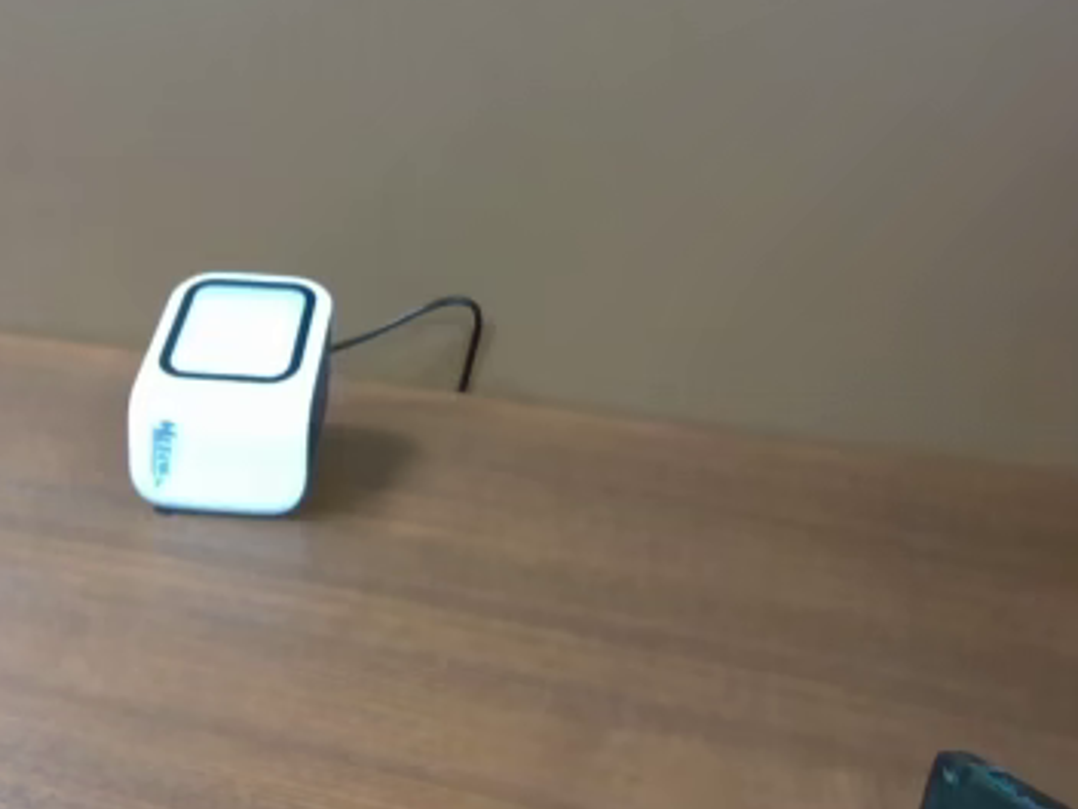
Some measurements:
Prompt: I'm about to grab the white scanner @ [225, 406]. How wide is it? (Unit: centimeters) Roughly is fine.
Response: 9 cm

Prompt: How far does the camera sit from the white scanner @ [225, 406]? (Unit: centimeters) Roughly is fine.
Response: 48 cm

